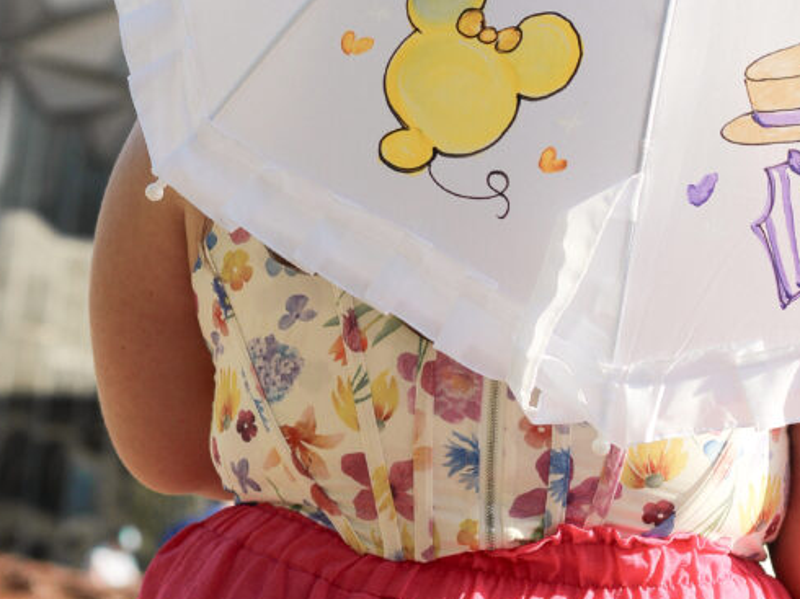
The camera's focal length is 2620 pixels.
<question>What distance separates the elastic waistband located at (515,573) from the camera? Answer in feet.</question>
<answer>4.7 feet</answer>
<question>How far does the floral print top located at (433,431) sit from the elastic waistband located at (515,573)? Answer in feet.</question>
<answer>0.3 feet</answer>
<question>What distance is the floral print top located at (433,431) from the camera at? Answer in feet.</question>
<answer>4.7 feet</answer>
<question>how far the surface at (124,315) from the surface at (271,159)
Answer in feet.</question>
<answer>0.8 feet</answer>
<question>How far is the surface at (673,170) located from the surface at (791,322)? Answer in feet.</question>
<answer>0.3 feet</answer>
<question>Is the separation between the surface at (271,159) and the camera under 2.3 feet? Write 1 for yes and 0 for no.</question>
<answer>0</answer>
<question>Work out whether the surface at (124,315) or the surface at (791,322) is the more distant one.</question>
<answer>the surface at (124,315)</answer>
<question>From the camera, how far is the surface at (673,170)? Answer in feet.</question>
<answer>4.6 feet</answer>
